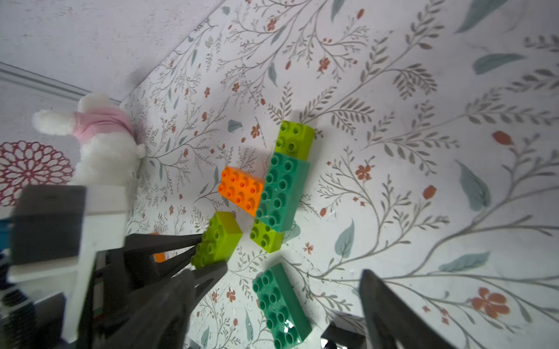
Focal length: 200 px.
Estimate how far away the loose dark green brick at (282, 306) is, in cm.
19.5
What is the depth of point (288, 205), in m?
0.177
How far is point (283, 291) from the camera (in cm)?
19.5
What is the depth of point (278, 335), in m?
0.186
